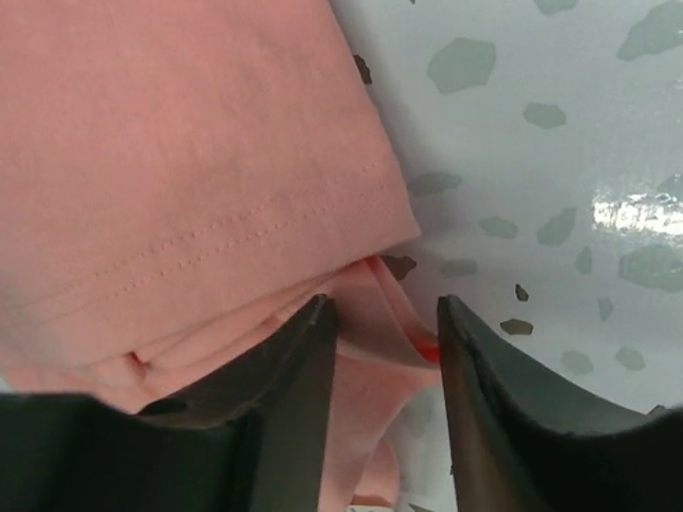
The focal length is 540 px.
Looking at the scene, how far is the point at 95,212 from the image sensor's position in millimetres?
149

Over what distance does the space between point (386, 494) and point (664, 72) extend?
158 mm

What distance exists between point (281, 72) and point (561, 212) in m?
0.089

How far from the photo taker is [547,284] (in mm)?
164

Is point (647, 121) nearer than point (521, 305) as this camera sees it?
Yes

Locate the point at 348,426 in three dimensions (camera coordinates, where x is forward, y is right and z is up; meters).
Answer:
(0.163, 0.002, -0.051)

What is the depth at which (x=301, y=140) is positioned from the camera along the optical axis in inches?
5.72

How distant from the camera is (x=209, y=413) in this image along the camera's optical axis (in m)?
0.071

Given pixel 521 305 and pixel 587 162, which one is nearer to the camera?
pixel 587 162

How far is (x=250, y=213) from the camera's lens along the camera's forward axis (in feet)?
0.475

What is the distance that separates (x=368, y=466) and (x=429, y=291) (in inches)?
2.45

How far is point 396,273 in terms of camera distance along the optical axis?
0.589 feet

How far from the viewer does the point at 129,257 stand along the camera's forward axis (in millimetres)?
149

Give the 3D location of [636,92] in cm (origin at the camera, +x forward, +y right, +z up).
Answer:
(13.6, 7.9, 4.4)

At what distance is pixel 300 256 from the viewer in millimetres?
146

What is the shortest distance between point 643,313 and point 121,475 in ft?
0.520

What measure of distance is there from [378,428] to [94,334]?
87mm

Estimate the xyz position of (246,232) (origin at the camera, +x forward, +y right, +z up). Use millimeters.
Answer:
(145, -25, 6)

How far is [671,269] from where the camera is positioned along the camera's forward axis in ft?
0.493

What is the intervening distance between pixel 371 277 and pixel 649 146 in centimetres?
8.5
